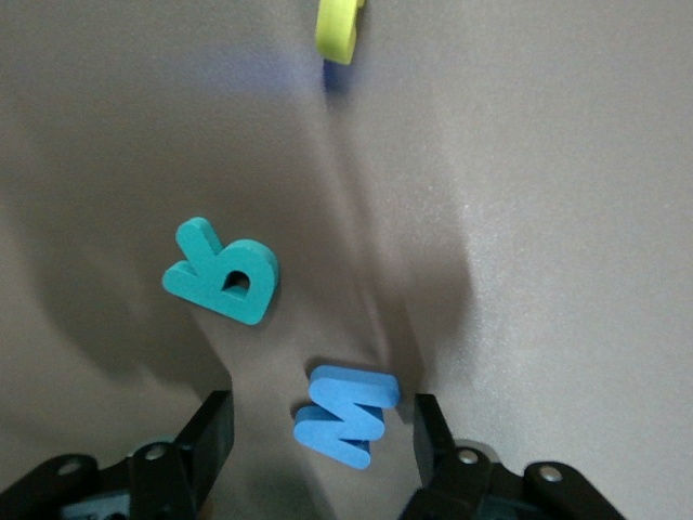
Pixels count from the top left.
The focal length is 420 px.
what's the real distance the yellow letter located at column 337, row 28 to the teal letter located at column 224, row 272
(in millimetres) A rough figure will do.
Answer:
76 millimetres
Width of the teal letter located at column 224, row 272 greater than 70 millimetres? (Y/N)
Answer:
N
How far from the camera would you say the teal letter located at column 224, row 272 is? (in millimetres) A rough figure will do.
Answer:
132 millimetres
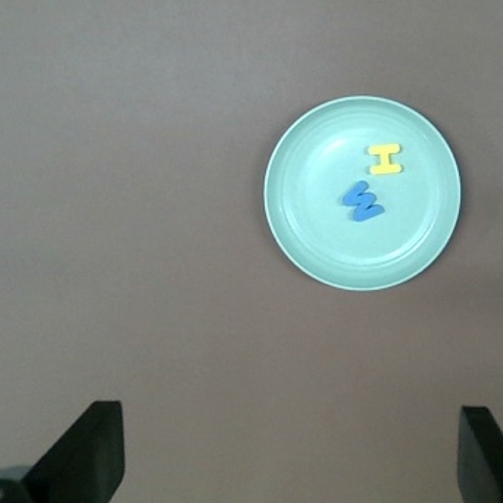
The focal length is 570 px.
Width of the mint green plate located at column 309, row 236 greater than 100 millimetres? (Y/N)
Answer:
Y
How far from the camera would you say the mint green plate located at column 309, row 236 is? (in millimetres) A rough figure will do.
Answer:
609 millimetres
